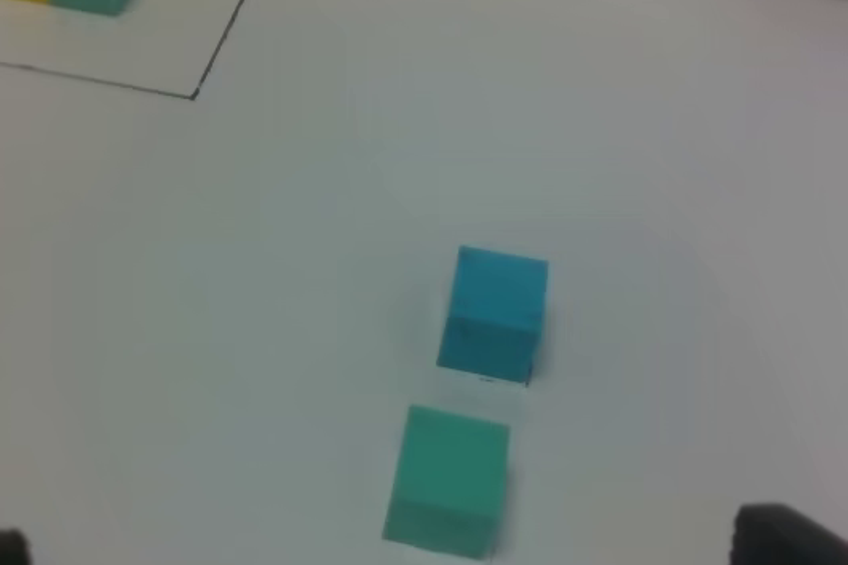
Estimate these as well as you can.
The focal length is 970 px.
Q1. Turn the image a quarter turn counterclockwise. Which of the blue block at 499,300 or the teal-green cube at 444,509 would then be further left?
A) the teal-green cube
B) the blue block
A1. B

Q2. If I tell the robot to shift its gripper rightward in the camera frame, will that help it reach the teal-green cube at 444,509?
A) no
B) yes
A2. B

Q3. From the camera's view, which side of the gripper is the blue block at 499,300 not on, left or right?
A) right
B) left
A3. B

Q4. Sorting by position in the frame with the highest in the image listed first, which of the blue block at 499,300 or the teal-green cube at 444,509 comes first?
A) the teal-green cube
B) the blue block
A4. B

